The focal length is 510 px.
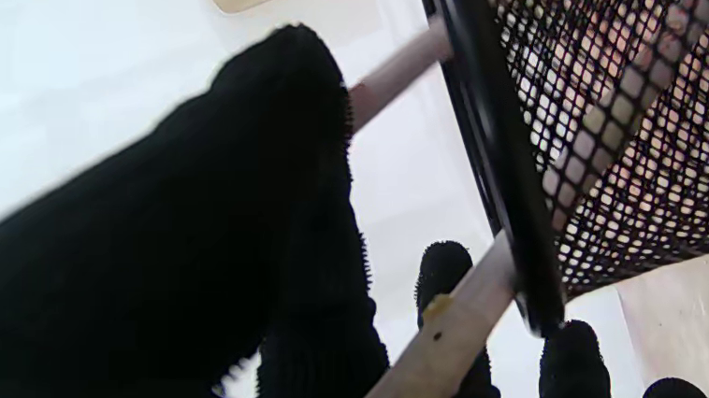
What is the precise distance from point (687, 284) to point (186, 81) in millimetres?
383

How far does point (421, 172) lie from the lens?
44.2 centimetres

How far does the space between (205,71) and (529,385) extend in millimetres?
385

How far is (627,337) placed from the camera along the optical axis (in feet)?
1.37

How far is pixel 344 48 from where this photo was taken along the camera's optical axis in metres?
0.42

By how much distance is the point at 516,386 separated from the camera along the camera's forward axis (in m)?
0.45

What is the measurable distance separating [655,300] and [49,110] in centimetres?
46.8

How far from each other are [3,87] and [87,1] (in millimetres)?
90

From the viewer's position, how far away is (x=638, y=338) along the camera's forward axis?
38.6 centimetres

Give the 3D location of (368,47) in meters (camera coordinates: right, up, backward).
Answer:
(0.013, 0.126, -0.426)

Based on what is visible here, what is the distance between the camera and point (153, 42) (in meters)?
0.42

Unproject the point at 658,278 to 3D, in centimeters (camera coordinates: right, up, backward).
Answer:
(19.5, -5.2, -30.2)

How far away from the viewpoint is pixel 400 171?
1.453 ft

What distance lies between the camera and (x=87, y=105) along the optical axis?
0.43 m

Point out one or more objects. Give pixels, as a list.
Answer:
- tilted black mesh holder [681, 77]
- slim white makeup brush [439, 351]
